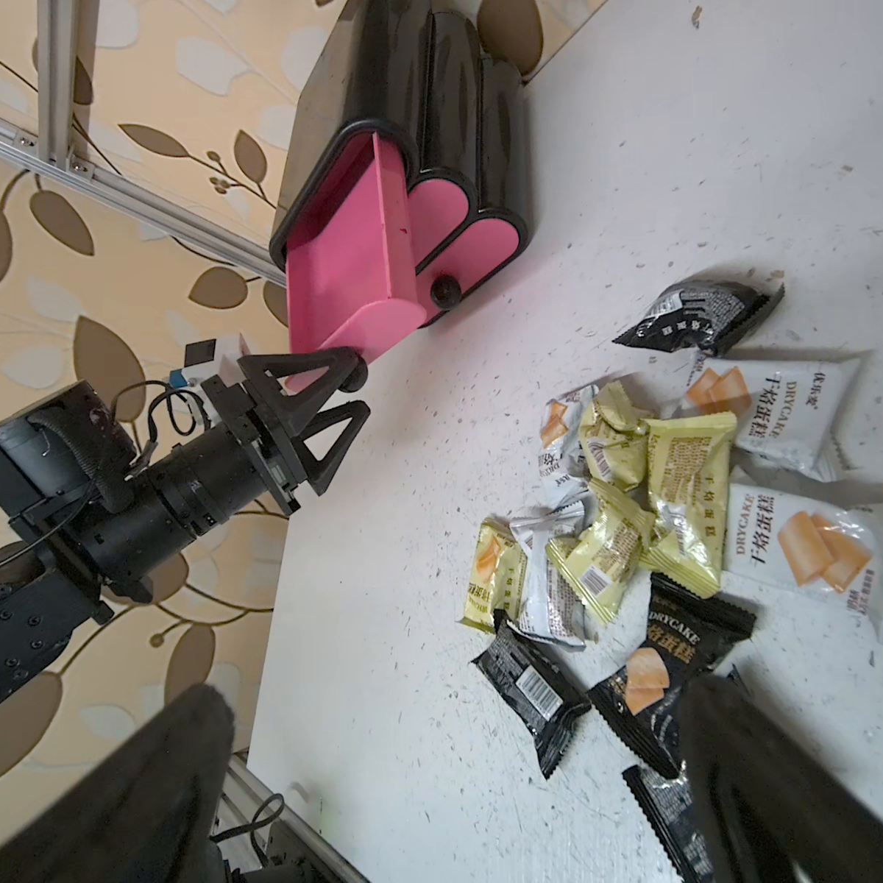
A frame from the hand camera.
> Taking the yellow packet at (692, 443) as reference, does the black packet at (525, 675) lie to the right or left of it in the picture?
Left.
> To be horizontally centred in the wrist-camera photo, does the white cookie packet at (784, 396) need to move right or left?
Left.
